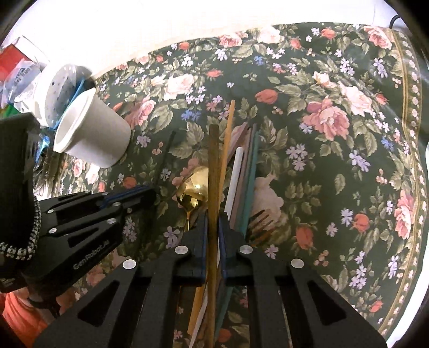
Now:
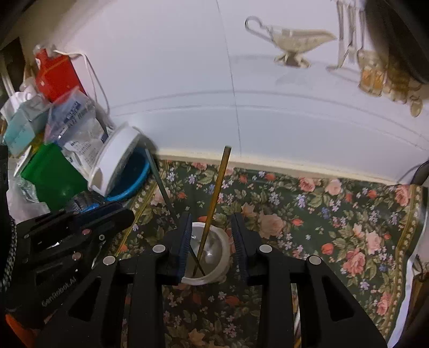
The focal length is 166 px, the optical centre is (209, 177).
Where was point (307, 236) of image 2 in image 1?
[230, 84]
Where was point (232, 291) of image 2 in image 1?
[130, 170]
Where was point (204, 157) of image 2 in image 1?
[122, 54]
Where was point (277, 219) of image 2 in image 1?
[186, 76]
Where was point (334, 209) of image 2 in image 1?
[274, 57]
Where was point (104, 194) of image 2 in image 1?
[46, 123]
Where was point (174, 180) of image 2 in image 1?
[105, 89]
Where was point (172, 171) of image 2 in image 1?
[104, 83]
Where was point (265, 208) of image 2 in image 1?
[176, 73]
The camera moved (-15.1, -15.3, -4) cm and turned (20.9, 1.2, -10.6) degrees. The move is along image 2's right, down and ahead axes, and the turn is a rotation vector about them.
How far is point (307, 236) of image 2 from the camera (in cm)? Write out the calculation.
Same point in image 1: (230, 84)
Lens distortion: too large to triangulate
Depth by eye ≈ 26.3 cm
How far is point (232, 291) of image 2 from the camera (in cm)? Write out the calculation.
Same point in image 1: (130, 170)
Lens distortion: too large to triangulate
Depth by eye ≈ 23.2 cm
